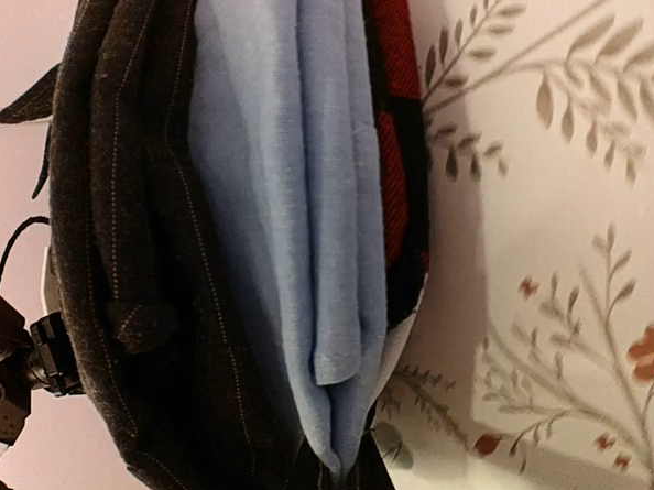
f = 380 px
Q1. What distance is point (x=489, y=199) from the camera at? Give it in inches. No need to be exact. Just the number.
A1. 3

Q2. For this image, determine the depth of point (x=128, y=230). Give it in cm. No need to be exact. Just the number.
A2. 8

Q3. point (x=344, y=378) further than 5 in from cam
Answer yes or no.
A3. no

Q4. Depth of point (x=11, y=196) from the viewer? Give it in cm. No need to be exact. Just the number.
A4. 55

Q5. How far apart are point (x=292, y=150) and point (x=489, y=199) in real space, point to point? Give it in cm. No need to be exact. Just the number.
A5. 5

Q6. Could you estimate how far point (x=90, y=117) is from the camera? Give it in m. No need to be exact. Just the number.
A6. 0.07

